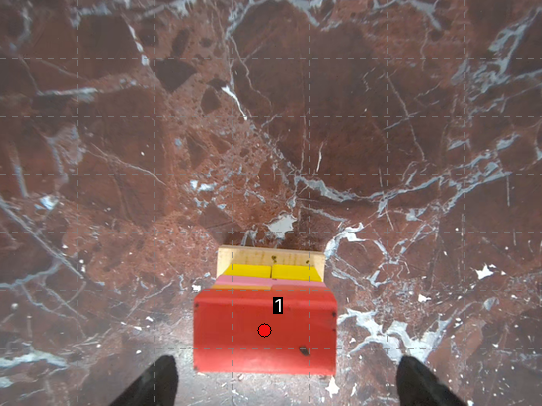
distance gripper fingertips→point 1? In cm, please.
roughly 1.8 cm
